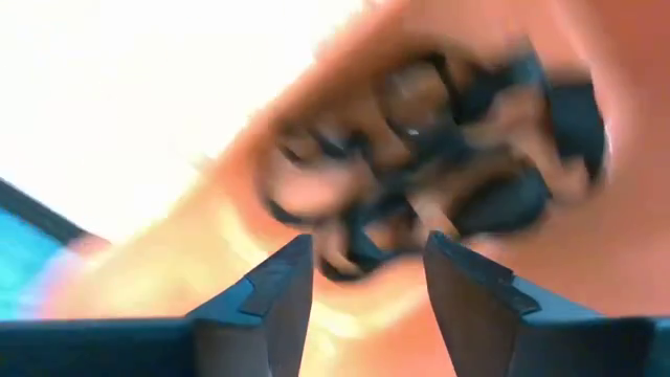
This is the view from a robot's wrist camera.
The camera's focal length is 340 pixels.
Has the spot at pixel (402, 31) got more than 0.1 m of space between it and the camera? (yes/no)
yes
What's the distance between the spot at pixel (42, 224) and the spot at pixel (402, 31)?
around 0.255 m
Quick one: the spot at pixel (277, 236) nearer the lens than the spot at pixel (437, 94)? (yes/no)
no
Checking: how far is the spot at pixel (348, 340) from the spot at pixel (126, 199)?
around 0.177 m
In this picture, how far from the camera is the spot at pixel (126, 199)?
around 0.215 m
Depth to the spot at pixel (42, 224), please.
around 0.219 m
What's the depth to the spot at pixel (348, 340)?
around 0.243 m
Estimate depth: the spot at pixel (198, 256).
around 0.230 m
